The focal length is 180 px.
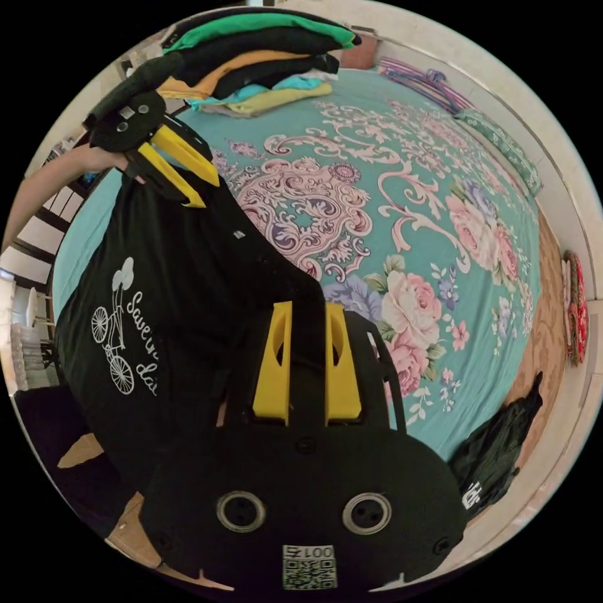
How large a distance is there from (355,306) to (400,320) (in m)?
0.073

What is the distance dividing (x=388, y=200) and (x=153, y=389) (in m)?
0.519

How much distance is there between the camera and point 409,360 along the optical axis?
0.227 m

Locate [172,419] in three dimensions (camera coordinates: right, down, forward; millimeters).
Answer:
(-211, 182, 202)

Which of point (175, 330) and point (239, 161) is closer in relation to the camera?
point (175, 330)

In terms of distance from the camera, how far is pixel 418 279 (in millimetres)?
243

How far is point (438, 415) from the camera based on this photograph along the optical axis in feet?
0.723

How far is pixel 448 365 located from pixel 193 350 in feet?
1.325

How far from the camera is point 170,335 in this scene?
0.219 metres

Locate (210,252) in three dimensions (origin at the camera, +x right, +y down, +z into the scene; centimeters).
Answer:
(-13.4, -7.8, 22.9)

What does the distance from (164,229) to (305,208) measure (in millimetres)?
244

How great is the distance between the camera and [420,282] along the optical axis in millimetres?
242

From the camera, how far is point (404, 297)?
9.39 inches

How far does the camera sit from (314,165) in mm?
271

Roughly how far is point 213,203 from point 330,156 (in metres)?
0.243

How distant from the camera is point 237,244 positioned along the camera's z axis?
233 mm

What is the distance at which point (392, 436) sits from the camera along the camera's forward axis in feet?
0.147

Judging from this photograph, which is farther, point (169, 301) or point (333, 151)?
point (333, 151)

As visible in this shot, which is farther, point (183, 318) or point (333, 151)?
point (333, 151)

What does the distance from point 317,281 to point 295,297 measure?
36mm

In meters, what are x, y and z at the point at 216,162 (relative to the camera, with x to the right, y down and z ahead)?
(-0.184, -0.302, 0.273)
